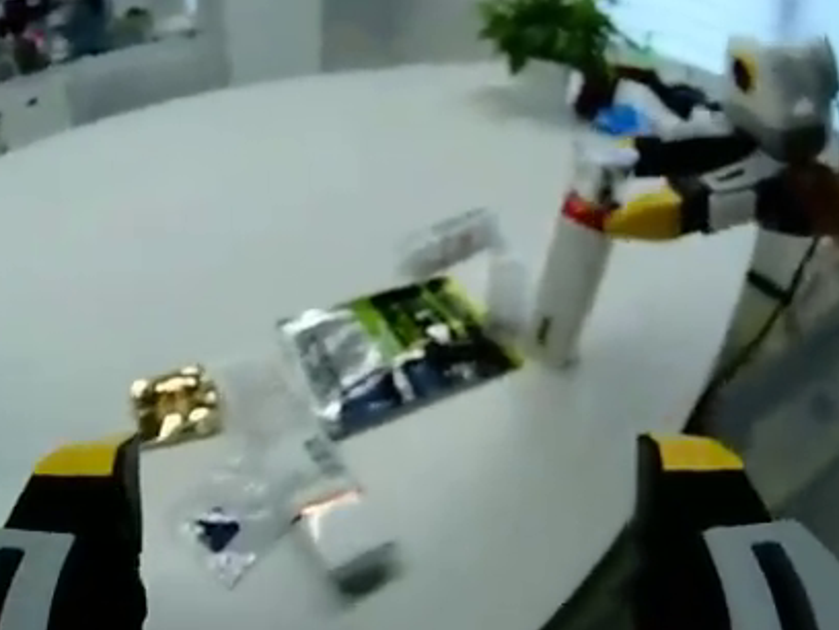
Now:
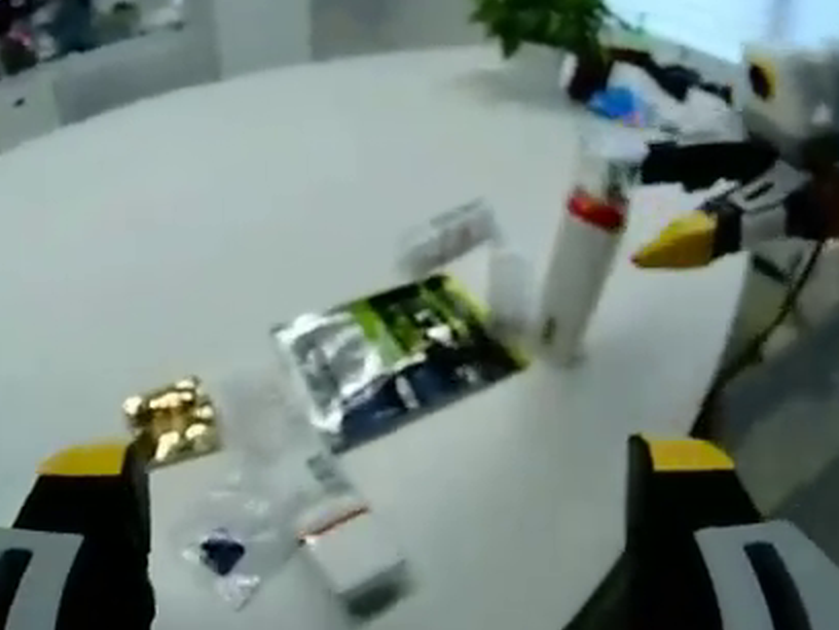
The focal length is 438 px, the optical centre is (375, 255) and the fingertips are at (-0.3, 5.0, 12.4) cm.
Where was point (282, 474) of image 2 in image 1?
[281, 456]
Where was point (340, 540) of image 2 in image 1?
[333, 520]
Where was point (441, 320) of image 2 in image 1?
[440, 319]
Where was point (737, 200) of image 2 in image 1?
[707, 181]
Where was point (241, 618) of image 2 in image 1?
[234, 596]
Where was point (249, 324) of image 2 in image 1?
[253, 319]
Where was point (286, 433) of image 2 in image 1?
[287, 418]
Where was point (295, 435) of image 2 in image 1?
[295, 420]
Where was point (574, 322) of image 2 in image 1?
[569, 324]
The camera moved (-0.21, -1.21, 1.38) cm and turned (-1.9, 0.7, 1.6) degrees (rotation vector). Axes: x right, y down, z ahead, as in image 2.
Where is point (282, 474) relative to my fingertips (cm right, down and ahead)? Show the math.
In image 1: (281, 456)
Lens distortion: too large to triangulate
Estimated depth: about 20.3 cm
Right of the camera: about -4.8 cm
Down from the camera: about 11.3 cm
From the fingertips = (right, down, depth) - fingertips = (-4.8, 11.3, 20.3) - (-0.3, 5.0, 12.4) = (-4.5, 6.3, 7.9) cm
Is that point where the fingertips would close? no
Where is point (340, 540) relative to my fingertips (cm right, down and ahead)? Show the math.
In image 1: (333, 520)
Lens distortion: too large to triangulate
Estimated depth: about 17.3 cm
Right of the camera: about -1.6 cm
Down from the camera: about 13.3 cm
From the fingertips = (right, down, depth) - fingertips = (-1.6, 13.3, 17.3) - (-0.3, 5.0, 12.4) = (-1.3, 8.3, 4.9) cm
Is that point where the fingertips would close? no
